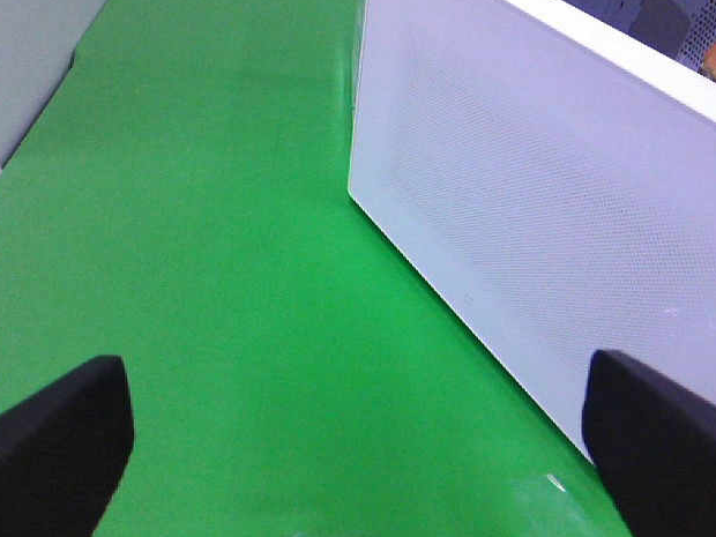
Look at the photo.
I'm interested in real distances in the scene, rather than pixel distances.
Distance (point (x=442, y=77), point (x=179, y=28)): 20.8 inches
real distance point (x=430, y=236) to point (x=319, y=74): 13.9 inches
direct distance point (x=281, y=129)–point (x=263, y=64): 5.5 inches
point (x=430, y=236) distance from viewpoint: 17.7 inches
farther from lens, point (x=442, y=77) or point (x=179, y=28): point (x=179, y=28)
